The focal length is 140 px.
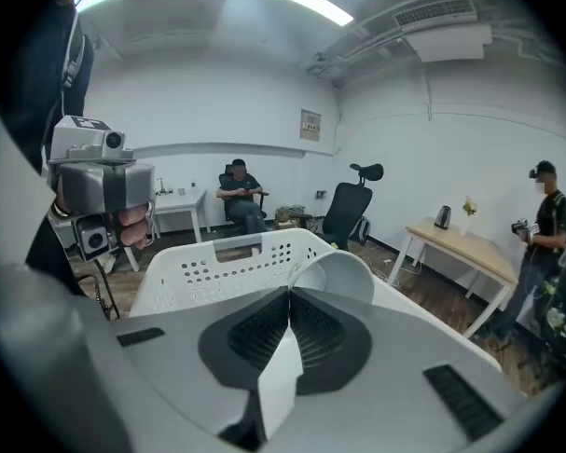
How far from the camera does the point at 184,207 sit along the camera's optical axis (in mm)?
1344

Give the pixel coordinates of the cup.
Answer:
[341, 271]

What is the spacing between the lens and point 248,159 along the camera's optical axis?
2.263 metres

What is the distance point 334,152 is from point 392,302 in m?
3.389

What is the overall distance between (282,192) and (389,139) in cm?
216.1

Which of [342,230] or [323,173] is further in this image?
[323,173]

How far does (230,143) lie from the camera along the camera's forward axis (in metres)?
1.991

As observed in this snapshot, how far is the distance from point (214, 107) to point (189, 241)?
2.194 meters

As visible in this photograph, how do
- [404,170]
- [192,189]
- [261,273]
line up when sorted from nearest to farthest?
[261,273], [404,170], [192,189]

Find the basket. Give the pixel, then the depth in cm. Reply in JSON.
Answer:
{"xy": [213, 257], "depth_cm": 21.1}

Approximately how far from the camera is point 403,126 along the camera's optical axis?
55.04 inches

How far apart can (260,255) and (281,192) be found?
2612 millimetres

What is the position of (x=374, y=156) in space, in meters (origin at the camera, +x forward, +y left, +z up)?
(2.002, -1.589, 1.222)

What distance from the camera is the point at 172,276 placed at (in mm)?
186

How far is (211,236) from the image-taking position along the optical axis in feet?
7.489

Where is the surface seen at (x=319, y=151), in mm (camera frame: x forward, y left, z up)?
(2678, -764, 1589)

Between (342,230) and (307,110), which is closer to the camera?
(342,230)

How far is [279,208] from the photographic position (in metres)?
2.875

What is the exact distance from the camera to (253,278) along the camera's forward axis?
0.253 metres
